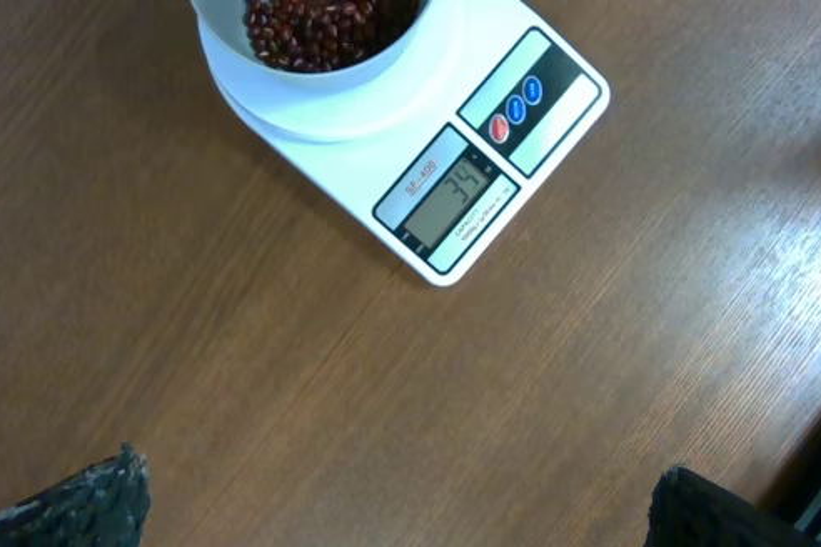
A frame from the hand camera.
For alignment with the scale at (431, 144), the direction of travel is right.
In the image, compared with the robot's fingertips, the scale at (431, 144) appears higher.
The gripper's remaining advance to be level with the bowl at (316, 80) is 20 cm.
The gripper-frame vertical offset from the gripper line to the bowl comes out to 5 cm up.
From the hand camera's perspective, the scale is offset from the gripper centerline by 2 cm up.
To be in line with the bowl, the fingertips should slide 4 cm to the left.
